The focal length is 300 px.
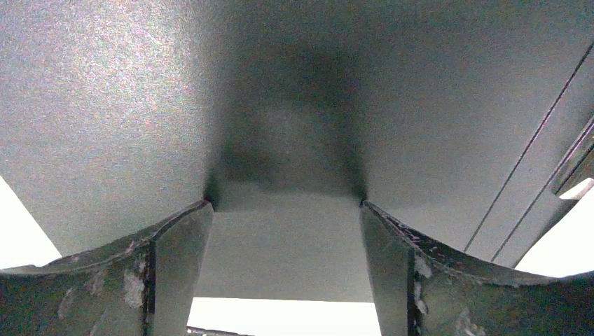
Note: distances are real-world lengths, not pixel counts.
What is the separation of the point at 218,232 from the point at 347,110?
95 millimetres

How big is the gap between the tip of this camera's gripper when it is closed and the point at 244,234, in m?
0.03

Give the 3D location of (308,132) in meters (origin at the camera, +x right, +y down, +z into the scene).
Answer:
(0.005, -0.015, 0.122)

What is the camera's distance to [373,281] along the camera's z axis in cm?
12.4

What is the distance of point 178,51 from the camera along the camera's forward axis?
0.10 m

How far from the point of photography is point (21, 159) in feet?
0.44

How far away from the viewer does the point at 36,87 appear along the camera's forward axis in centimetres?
11.2

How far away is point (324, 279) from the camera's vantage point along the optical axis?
0.624 feet

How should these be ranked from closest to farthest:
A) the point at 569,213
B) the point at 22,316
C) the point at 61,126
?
the point at 22,316
the point at 61,126
the point at 569,213

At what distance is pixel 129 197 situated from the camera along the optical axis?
0.485 feet

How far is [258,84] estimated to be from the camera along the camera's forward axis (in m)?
0.11

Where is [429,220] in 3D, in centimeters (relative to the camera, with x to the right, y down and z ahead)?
(6.8, 2.6, 15.4)

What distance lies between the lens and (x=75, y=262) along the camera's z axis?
0.237 ft

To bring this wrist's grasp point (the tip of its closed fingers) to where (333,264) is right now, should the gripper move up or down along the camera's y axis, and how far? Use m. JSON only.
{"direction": "down", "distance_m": 0.038}

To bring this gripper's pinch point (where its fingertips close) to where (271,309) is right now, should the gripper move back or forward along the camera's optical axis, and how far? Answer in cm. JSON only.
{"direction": "forward", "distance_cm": 6.9}

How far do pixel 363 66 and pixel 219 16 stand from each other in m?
0.05

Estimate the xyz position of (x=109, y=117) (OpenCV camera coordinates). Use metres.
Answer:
(-0.074, -0.021, 0.120)

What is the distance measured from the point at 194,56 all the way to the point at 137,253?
6.6cm

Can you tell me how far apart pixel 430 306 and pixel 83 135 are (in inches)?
5.52

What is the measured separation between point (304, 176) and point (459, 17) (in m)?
0.08

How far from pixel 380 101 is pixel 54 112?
5.02 inches

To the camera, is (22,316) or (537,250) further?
(537,250)

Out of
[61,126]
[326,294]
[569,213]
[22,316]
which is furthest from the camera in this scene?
[326,294]

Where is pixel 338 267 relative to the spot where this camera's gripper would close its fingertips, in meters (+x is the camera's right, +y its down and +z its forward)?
(0.032, 0.041, 0.033)

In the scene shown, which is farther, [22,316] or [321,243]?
[321,243]

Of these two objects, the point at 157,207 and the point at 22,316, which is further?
the point at 157,207

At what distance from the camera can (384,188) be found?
14.1cm
